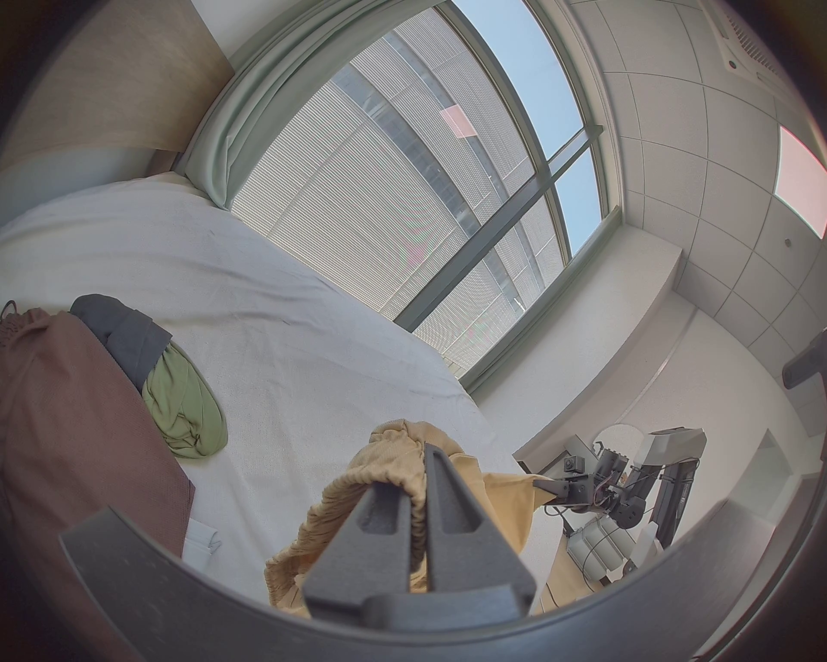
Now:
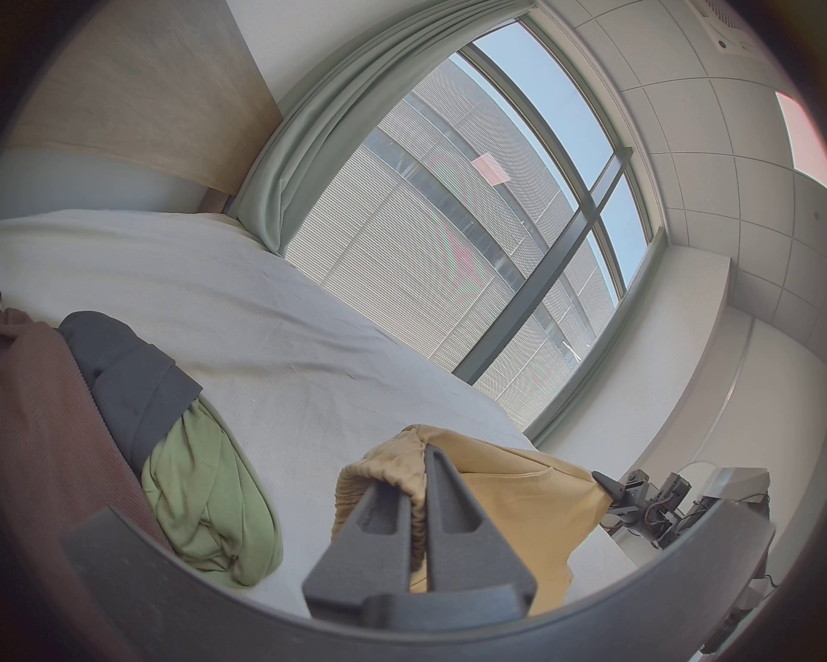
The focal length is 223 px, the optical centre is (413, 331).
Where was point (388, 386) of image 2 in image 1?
[319, 330]
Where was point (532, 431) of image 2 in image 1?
[468, 378]
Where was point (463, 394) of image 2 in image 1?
[398, 339]
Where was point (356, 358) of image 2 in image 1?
[293, 306]
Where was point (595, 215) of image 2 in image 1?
[550, 183]
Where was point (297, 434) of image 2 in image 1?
[239, 365]
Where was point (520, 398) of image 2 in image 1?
[458, 347]
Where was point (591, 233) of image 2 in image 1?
[542, 198]
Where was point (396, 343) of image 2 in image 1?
[336, 292]
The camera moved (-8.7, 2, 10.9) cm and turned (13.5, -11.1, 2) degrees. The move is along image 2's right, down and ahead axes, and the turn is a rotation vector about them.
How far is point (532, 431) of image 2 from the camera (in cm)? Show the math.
Same point in image 1: (468, 378)
Lens distortion: too large to triangulate
Depth ≈ 168.7 cm
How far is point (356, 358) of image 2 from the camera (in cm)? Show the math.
Same point in image 1: (293, 306)
Lens distortion: too large to triangulate
Depth ≈ 57.4 cm
